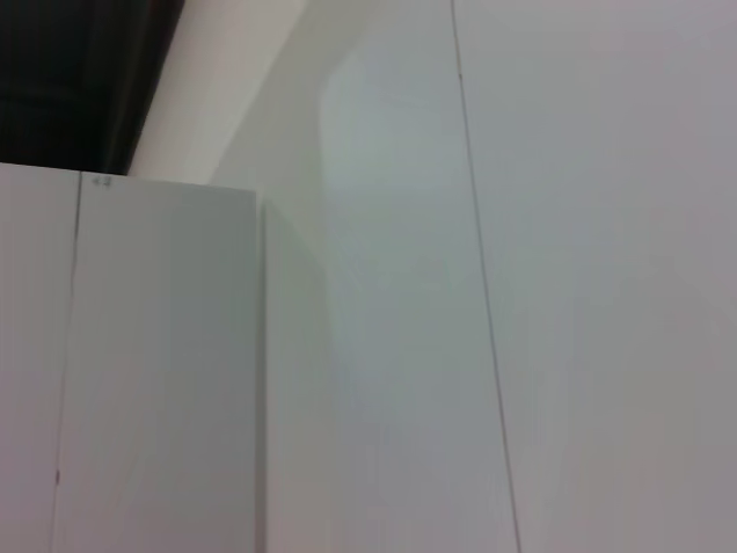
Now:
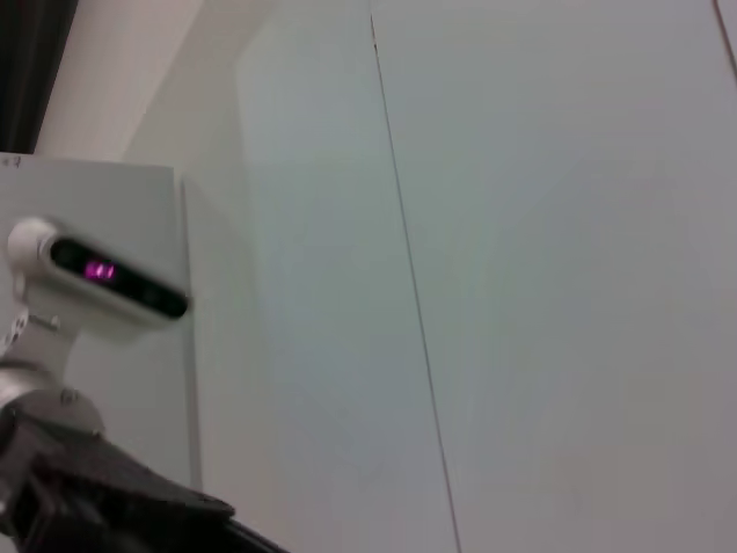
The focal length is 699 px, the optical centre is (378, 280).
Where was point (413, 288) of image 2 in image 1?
[493, 325]
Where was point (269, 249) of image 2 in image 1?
[345, 278]
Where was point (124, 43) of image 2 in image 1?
[214, 70]
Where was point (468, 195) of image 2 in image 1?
[557, 229]
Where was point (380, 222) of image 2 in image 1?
[460, 254]
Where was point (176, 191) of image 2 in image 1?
[257, 216]
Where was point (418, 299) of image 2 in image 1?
[499, 338]
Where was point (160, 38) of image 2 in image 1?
[248, 65]
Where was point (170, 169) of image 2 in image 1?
[253, 193]
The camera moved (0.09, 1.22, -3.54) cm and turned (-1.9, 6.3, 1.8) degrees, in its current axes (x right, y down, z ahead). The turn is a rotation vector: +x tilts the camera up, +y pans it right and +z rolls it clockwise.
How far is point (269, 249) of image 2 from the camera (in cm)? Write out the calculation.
In image 1: (345, 278)
Lens distortion: small
With the camera's turn undone = (345, 278) rotated by (1.9, -6.3, -1.8) degrees = (267, 257)
Disparity in y = 257 - 249 = 8 px, too small to triangulate
Depth ≈ 103.3 cm
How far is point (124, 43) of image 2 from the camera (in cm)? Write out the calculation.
In image 1: (214, 70)
Lens distortion: small
With the camera's turn undone = (214, 70) rotated by (1.9, -6.3, -1.8) degrees = (121, 44)
Disparity in x = 121 - 124 = -3 px, too small to triangulate
Depth ≈ 177.2 cm
